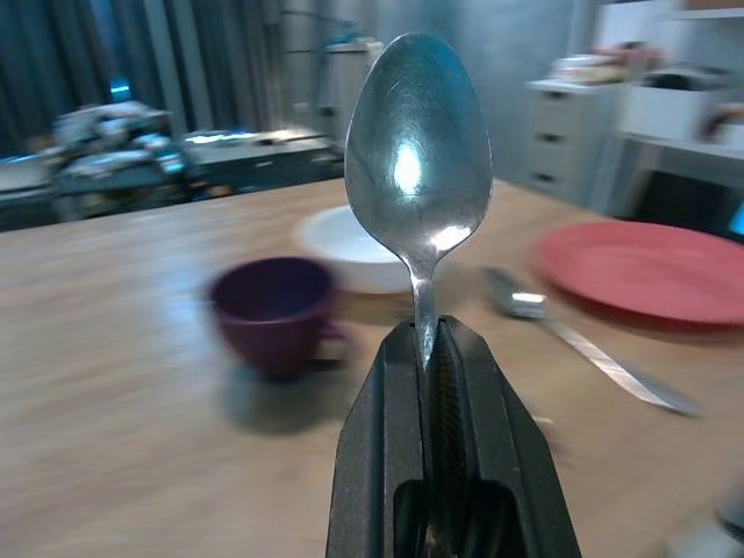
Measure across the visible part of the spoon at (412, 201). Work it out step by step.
Physical size ≈ 3.6 cm
Edges: (350, 201), (487, 201)
Size in the image = 487 − 350 = 137 px
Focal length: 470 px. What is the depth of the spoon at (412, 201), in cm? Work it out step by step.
Distance = focal length × physical size ÷ size in the image = 470 × 3.6 ÷ 137 = 12.4 cm
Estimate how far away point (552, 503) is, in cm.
6.2
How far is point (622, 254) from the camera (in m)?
0.442
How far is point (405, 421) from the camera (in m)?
0.071
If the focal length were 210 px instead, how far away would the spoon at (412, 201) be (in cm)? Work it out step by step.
Distance = focal length × physical size ÷ size in the image = 210 × 3.6 ÷ 137 = 5.5 cm
